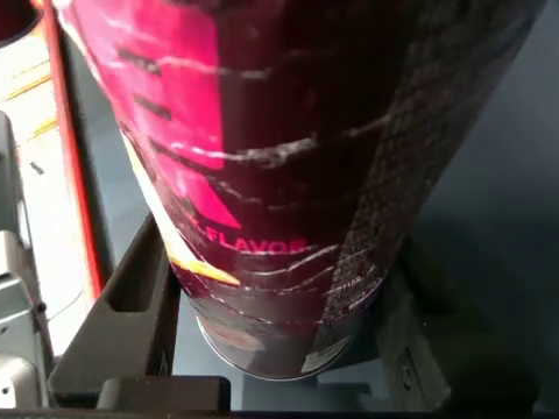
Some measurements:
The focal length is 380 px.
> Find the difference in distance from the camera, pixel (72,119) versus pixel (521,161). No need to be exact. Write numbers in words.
three centimetres
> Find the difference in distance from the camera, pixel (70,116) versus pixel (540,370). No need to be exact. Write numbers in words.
eight centimetres
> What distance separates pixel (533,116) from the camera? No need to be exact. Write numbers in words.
twenty centimetres
